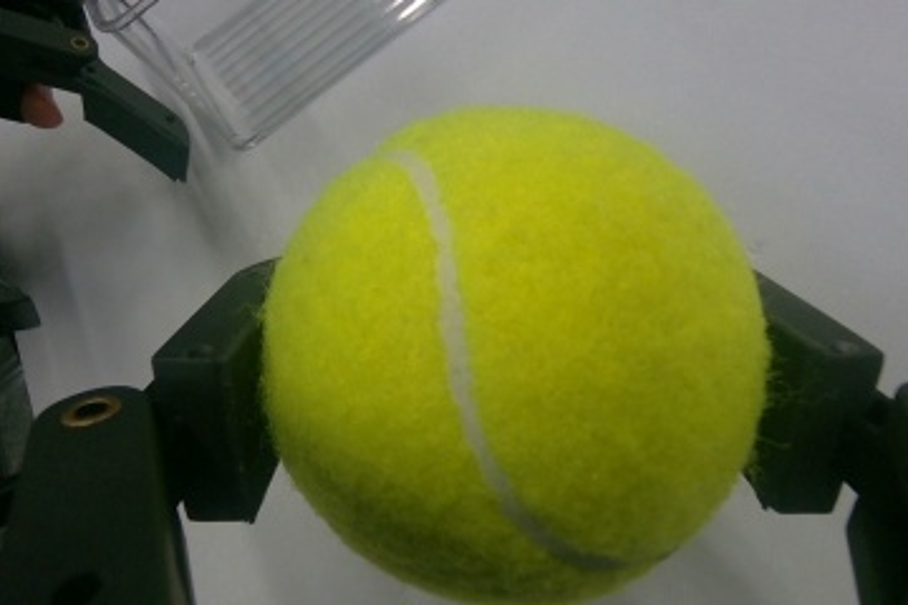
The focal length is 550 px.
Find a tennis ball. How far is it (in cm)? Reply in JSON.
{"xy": [510, 354], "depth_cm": 5.6}
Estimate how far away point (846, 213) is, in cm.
15.6
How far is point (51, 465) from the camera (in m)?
0.061
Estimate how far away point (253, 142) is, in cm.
25.4
